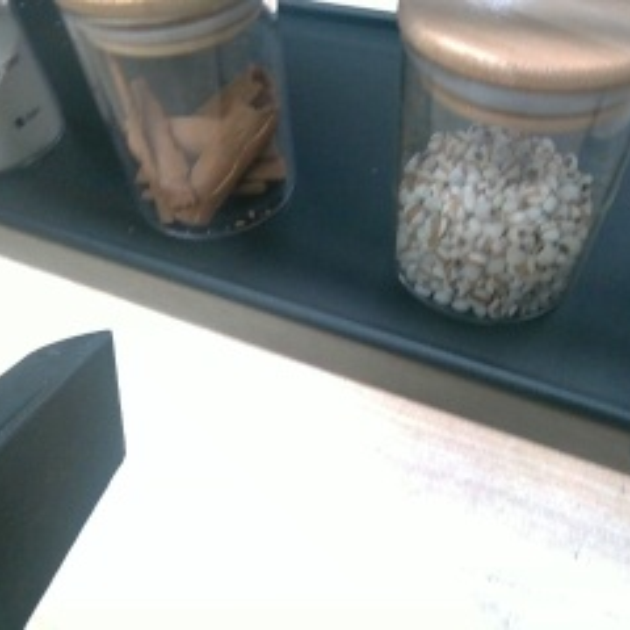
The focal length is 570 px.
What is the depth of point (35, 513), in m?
0.07
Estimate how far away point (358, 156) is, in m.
0.23
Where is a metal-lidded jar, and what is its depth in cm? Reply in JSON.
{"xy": [179, 56], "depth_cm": 15.5}
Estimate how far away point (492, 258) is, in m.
0.16
